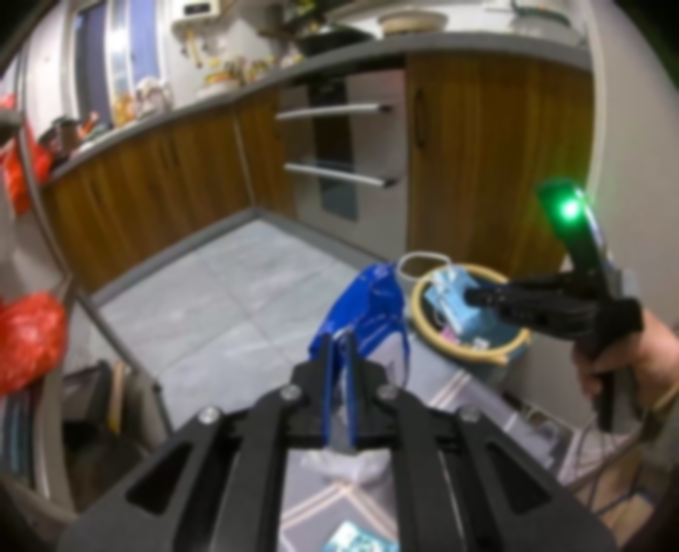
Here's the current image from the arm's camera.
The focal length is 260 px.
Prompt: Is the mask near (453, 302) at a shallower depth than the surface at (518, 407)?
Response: yes

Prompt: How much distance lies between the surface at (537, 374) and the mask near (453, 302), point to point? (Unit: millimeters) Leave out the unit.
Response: 454

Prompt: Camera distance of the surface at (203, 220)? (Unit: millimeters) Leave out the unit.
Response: 1317

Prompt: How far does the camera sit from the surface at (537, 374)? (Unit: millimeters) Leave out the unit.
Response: 454

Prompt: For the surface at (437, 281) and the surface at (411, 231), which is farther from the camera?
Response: surface at (411, 231)

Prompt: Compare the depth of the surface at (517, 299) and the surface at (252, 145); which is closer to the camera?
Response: surface at (517, 299)

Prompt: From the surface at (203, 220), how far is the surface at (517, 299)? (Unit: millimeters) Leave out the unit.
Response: 1498

